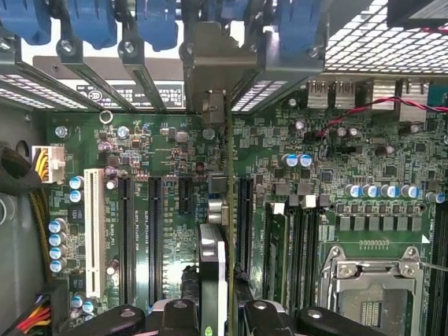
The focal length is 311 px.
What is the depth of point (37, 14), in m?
0.089
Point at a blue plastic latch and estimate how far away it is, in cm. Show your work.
Pixel: (156, 24)
Edge pixels: (137, 22), (175, 22)
Span in the image = 175 - 137 = 38 px
True span ~ 1.1 cm
Depth = focal length * true span / span in the image = 311 * 1.1 / 38 = 9.0 cm
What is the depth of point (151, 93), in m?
0.152
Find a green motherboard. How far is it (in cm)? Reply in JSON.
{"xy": [176, 150], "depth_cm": 21.3}
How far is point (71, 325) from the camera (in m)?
0.217
